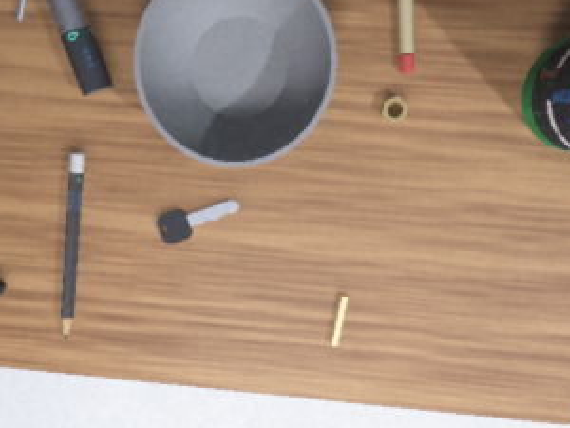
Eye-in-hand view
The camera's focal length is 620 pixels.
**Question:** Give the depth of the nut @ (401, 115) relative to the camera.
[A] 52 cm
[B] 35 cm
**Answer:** B

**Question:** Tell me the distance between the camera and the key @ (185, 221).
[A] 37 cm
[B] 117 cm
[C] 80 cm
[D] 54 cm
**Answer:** A

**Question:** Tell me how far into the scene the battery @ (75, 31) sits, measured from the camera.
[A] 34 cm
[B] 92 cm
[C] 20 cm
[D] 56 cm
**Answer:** A

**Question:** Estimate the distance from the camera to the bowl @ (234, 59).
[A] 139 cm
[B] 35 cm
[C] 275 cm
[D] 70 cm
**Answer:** B

